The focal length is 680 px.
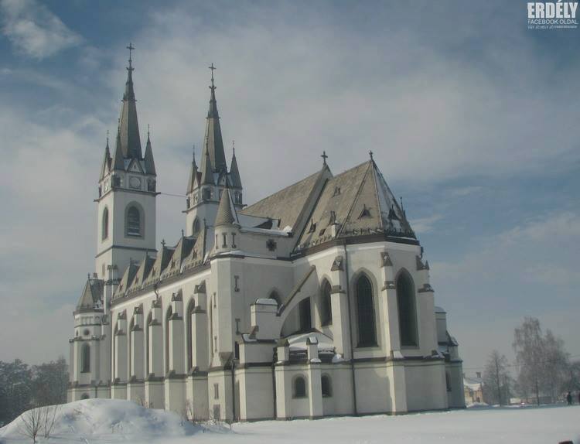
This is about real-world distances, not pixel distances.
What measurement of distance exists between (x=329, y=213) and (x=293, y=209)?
5.30m

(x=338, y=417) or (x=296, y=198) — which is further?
(x=296, y=198)

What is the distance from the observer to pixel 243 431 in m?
33.6

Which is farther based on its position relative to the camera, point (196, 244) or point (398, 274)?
point (196, 244)

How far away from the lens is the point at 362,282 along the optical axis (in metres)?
46.6

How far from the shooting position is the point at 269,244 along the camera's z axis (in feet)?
171

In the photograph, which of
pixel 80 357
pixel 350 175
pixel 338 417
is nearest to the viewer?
pixel 338 417

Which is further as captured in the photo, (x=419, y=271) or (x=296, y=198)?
(x=296, y=198)

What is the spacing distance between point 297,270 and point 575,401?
40.8 m

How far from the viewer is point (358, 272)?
1833 inches

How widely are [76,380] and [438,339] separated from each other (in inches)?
1743

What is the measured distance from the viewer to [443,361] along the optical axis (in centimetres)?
4525

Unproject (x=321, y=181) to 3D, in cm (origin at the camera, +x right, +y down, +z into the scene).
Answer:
(260, -337, 5634)

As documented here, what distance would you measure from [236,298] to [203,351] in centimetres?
615

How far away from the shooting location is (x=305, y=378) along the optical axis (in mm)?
43281

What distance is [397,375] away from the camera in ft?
142

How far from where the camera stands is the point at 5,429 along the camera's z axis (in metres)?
27.5

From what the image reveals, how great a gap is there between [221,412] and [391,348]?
1241 centimetres

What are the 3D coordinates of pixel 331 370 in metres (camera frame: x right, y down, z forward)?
(2.70, 9.65, 44.25)

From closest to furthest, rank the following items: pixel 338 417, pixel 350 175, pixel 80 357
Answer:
pixel 338 417
pixel 350 175
pixel 80 357

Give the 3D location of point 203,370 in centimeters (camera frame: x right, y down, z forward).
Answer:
(-669, 1139, 5222)

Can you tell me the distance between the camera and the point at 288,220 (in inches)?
2181

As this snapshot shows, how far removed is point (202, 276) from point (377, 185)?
16238 mm
